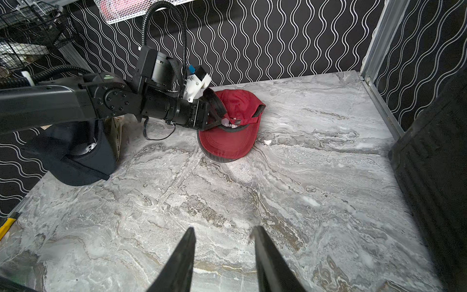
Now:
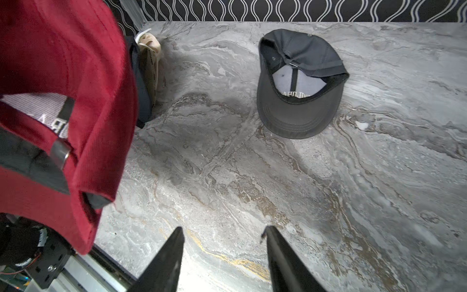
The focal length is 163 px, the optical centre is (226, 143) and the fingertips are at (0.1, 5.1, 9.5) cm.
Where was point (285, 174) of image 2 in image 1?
[221, 186]
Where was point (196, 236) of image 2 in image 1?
[154, 255]
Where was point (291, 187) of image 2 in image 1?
[226, 194]
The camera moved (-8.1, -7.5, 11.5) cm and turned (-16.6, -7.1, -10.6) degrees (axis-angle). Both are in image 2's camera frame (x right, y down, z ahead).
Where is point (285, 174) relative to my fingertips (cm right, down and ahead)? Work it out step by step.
In image 1: (221, 186)
Lens distortion: small
Corrected for the turn = (221, 186) rotated by (16.6, 7.1, 10.6) degrees = (238, 138)
Disparity in x = 238 - 285 = -47 px
Pixels from centre = 238 - 226 = 12 px
Depth = (focal length × move right - pixels from centre × move ahead) / disparity = (163 × (-8.1) - 12 × 11.5) / (-47) = (-1320.3 - 138) / (-47) = -1458.3 / (-47) = 31.0 cm
Right of the camera ≈ 11.3 cm
Down from the camera ≈ 5.7 cm
Offset = (right, down, depth) - fingertips = (11.3, 5.7, 31.0) - (0.1, 5.1, 9.5) = (11.2, 0.6, 21.5) cm
Would the fingertips close on that exact spot? no
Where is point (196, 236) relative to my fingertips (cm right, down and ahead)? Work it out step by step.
In image 1: (154, 255)
Lens distortion: small
Corrected for the turn = (154, 255) rotated by (16.6, 7.1, 10.6) degrees = (172, 182)
Disparity in y = 182 - 236 = -54 px
Pixels from centre = 182 - 143 = 39 px
Depth = (focal length × move down - pixels from centre × move ahead) / disparity = (163 × (-7.5) - 39 × 11.5) / (-54) = (-1222.5 - 448.5) / (-54) = -1671 / (-54) = 30.9 cm
Right of the camera ≈ -5.6 cm
Down from the camera ≈ 16.5 cm
Offset = (right, down, depth) - fingertips = (-5.6, 16.5, 30.9) - (0.1, 5.1, 9.5) = (-5.7, 11.4, 21.4) cm
Would the fingertips close on that exact spot? no
